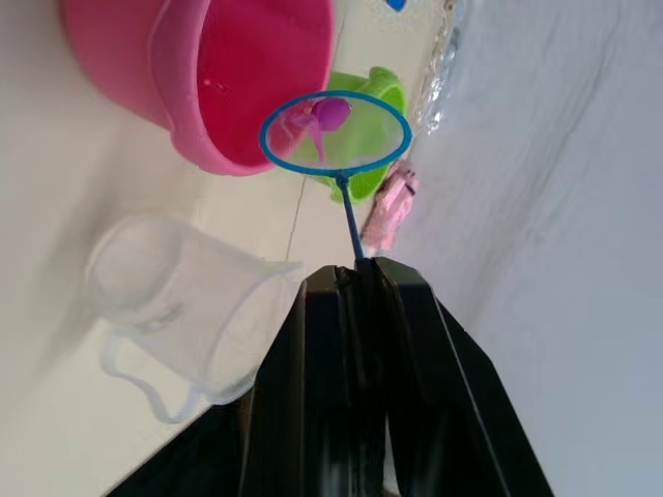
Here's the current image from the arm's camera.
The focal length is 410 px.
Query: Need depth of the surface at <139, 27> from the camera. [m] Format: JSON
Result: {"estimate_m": 0.151}
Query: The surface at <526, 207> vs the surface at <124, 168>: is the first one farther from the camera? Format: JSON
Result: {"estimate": true}
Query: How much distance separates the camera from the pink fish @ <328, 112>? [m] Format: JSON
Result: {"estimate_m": 0.209}
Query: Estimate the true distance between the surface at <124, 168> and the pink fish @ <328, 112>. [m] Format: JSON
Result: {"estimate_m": 0.126}
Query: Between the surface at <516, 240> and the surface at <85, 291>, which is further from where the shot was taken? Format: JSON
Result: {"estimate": "surface at <516, 240>"}
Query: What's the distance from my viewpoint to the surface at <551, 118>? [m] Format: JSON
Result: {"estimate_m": 0.640}
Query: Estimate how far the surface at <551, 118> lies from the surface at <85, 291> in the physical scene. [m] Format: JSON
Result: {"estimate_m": 0.677}
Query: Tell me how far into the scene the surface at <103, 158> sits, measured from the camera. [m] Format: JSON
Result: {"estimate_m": 0.225}
